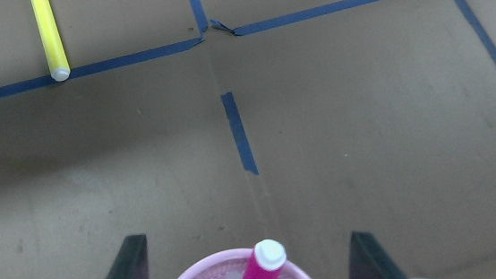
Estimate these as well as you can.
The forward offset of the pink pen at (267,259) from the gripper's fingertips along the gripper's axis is 3.2 cm.
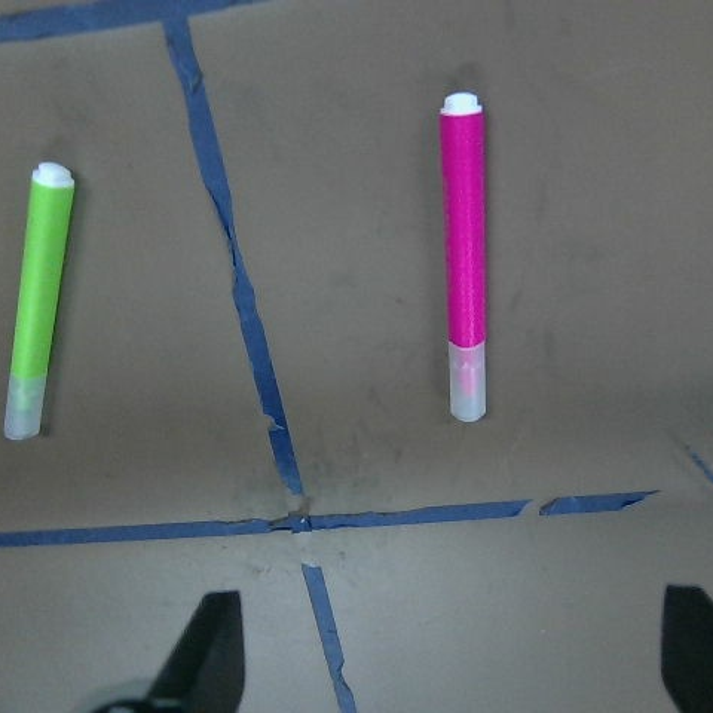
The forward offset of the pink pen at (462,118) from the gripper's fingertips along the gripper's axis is 9.9 cm.
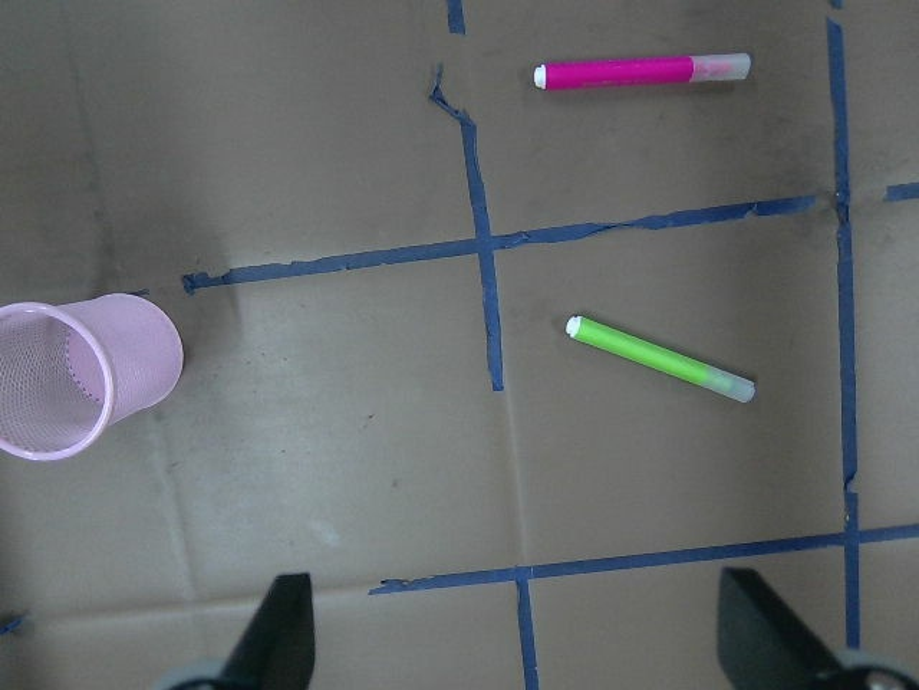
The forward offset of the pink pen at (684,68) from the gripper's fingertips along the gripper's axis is 27.5 cm.
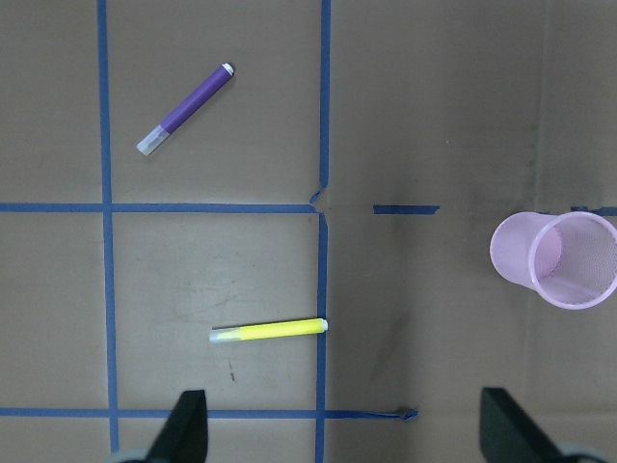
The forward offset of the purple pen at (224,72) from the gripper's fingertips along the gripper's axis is 33.5 cm.
